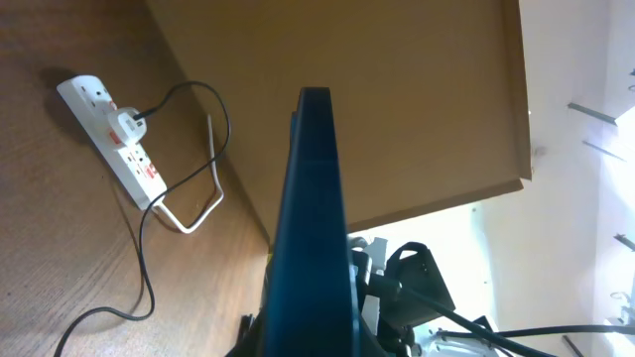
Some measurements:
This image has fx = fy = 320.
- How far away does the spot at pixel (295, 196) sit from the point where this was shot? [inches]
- approximately 3.5 inches
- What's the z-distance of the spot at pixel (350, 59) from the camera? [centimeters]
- approximately 78.1 centimeters
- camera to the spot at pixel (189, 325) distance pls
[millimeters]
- approximately 519 millimeters
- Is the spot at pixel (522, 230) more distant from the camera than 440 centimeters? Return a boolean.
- false
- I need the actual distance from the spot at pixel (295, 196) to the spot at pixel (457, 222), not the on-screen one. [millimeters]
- approximately 3373 millimeters
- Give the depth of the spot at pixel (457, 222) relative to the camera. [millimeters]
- approximately 3143 millimeters
